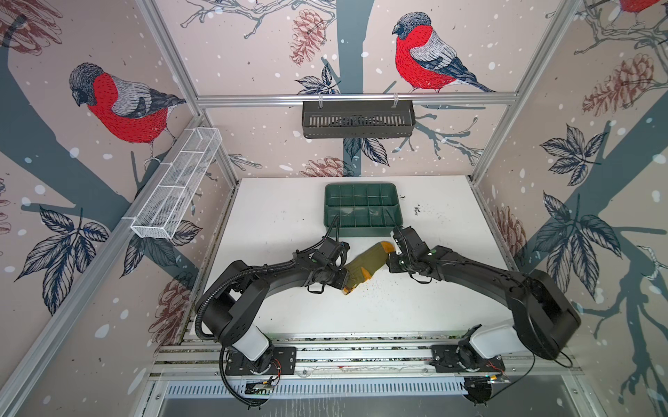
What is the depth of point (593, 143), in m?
0.657
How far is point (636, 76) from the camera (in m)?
0.560
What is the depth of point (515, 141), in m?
0.984
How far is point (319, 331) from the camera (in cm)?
80.2
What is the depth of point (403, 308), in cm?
84.6
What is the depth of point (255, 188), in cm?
123.2
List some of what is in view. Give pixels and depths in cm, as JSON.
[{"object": "aluminium top crossbar", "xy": [203, 100], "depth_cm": 93.8}, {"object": "black hanging wire basket", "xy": [321, 119], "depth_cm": 95.2}, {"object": "white wire mesh shelf", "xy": [173, 182], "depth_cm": 78.7}]
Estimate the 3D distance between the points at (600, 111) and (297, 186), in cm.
107.0
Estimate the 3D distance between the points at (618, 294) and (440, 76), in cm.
79.7
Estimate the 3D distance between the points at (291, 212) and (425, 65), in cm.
76.1
